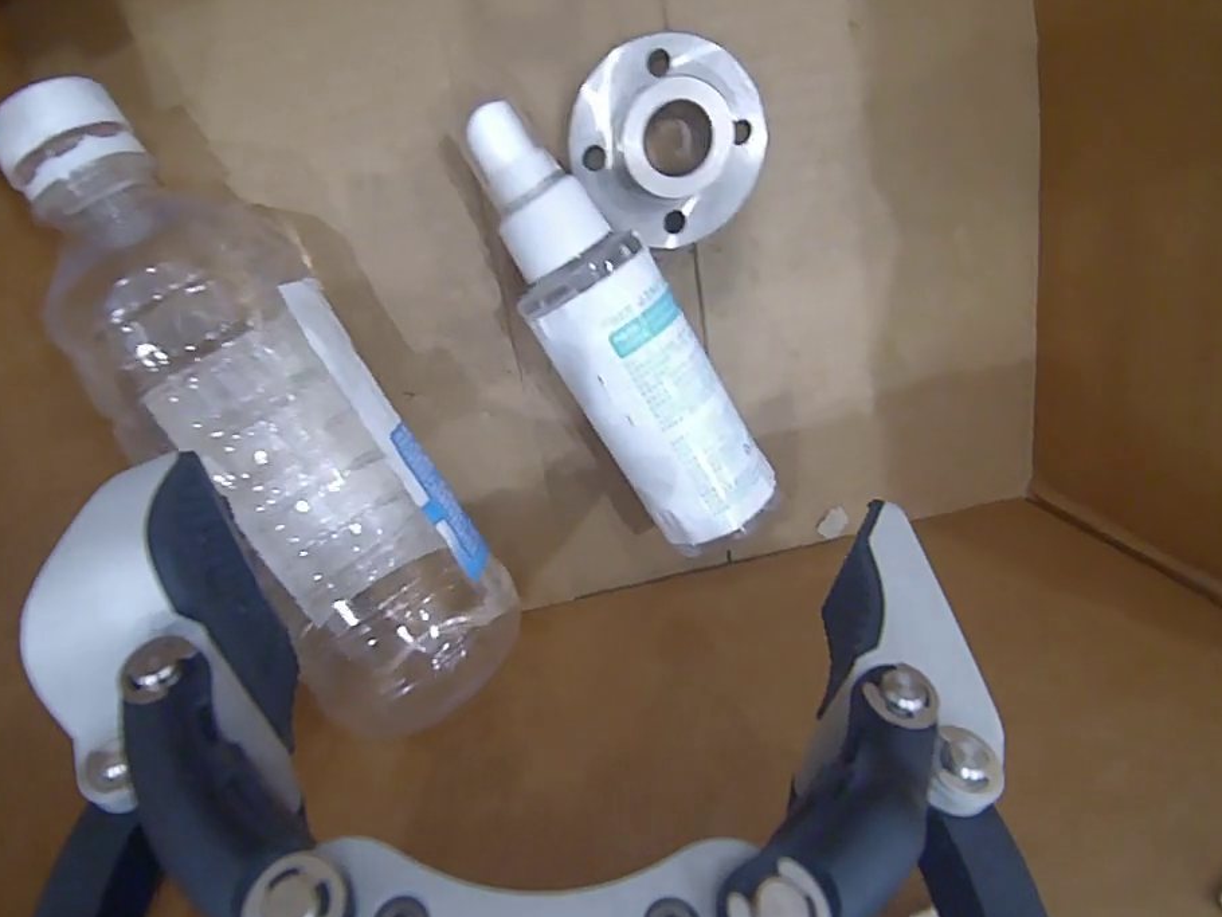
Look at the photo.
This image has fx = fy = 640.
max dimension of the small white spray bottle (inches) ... 5.3
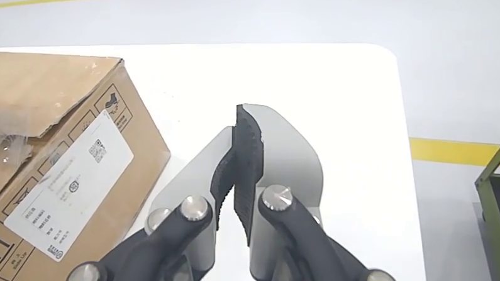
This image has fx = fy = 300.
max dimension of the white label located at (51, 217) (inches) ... 4.9
